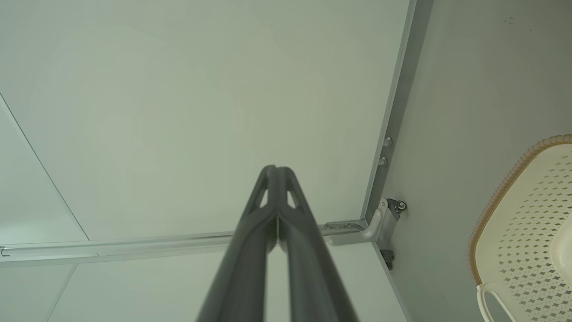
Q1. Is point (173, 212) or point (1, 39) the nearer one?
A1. point (1, 39)

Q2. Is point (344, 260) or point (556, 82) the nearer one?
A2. point (556, 82)

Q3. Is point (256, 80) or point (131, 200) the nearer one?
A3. point (256, 80)

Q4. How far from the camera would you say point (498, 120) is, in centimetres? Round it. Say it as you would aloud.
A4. fifty-six centimetres

